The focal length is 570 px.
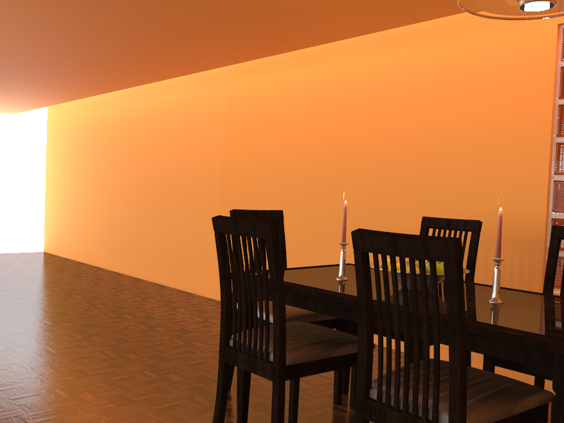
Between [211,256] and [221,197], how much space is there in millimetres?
501

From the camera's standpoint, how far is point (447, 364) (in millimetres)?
1607

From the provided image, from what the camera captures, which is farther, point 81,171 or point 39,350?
point 81,171

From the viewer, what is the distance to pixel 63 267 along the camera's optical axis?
19.7 feet

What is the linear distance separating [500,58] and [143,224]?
365 centimetres

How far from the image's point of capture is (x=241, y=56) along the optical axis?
352 cm

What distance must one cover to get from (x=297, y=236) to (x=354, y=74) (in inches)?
44.9

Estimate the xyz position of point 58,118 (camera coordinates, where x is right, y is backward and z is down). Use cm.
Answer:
(-276, -702, -115)

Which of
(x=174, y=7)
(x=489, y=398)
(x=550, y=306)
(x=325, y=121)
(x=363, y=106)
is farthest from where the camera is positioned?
(x=325, y=121)

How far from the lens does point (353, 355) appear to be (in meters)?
1.85

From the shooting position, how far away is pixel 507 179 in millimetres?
2828

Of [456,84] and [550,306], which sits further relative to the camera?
[456,84]

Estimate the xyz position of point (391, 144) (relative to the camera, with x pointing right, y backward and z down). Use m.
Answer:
(0.64, -3.34, -0.39)

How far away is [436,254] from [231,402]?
1.46m

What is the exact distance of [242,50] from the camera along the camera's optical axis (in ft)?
11.1

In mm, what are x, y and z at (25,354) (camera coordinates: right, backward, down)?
(-1315, -2906, 733)

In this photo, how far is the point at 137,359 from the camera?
115 inches

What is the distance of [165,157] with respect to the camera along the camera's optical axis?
17.0ft

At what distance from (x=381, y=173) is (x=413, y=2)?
1.17 meters

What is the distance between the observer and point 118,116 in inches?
230

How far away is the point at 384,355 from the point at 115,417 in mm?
1575

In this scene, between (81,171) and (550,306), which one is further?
(81,171)

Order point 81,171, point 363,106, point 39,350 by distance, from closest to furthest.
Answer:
point 39,350
point 363,106
point 81,171
